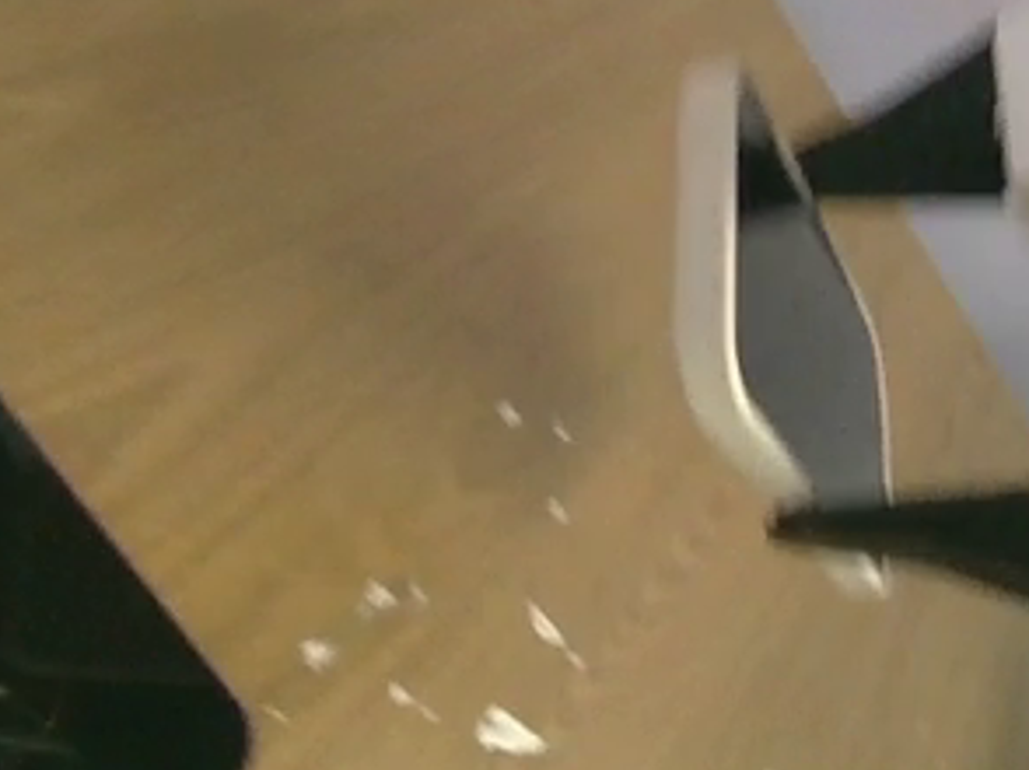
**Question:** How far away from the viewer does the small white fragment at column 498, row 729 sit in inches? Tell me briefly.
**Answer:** Estimated at 13.8 inches.

